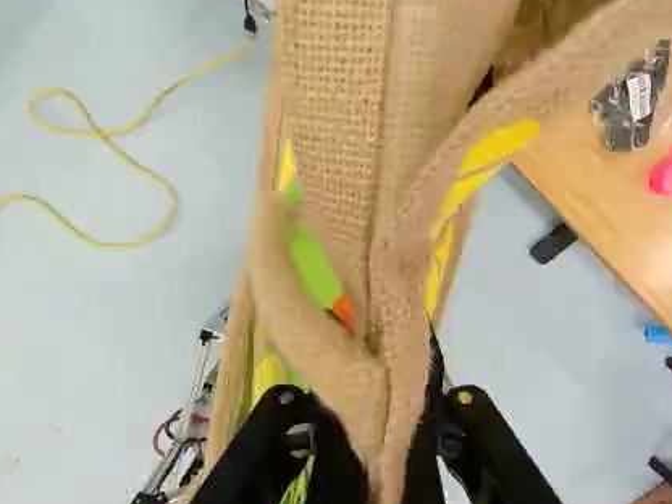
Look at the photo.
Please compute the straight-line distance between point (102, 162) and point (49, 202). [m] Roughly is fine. 0.2 m.
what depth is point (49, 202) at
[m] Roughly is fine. 1.3 m.
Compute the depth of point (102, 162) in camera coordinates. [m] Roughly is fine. 1.3 m.
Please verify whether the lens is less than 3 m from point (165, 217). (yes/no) Yes.
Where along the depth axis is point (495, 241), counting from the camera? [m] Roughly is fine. 1.2 m.
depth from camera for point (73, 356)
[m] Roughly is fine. 1.4 m.
